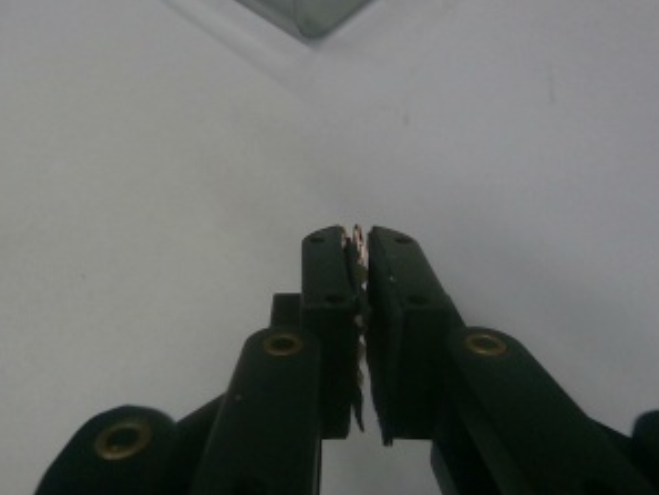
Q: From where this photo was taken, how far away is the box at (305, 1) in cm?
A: 22.4 centimetres
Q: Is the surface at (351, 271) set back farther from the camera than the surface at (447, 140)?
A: nope
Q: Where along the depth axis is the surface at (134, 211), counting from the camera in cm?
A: 18.1 centimetres
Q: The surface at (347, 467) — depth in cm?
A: 14.0 centimetres
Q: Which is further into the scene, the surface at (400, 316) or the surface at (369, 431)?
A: the surface at (369, 431)
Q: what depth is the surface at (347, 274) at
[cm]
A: 8.7 centimetres
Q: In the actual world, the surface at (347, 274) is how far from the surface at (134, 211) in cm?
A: 12.4 centimetres
